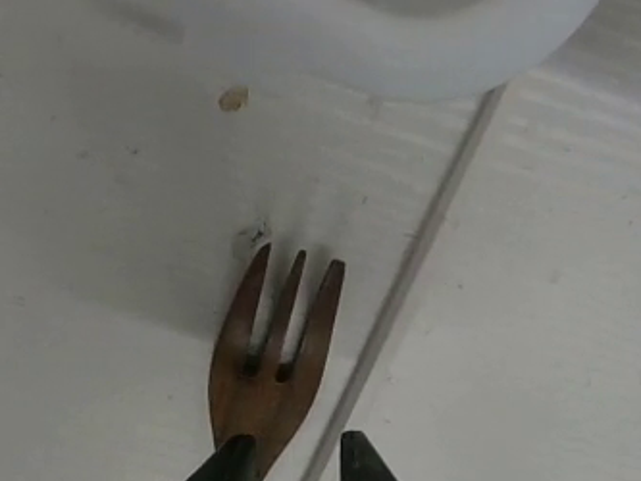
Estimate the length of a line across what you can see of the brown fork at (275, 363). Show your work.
Physical size ≈ 2.4 cm
Opposite edges: (216, 347), (322, 377)
Size in the image = √((322 - 216)² + (377 - 347)²) = 110 px
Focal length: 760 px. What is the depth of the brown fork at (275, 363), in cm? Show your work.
Distance from the camera = focal length × physical size / size in the image = 760 × 2.4 / 110 = 16.6 cm
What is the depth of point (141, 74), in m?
0.129
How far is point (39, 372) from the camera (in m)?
0.167
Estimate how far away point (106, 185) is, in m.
0.141
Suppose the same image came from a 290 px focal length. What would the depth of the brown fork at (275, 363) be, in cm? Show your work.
Distance from the camera = focal length × physical size / size in the image = 290 × 2.4 / 110 = 6.3 cm
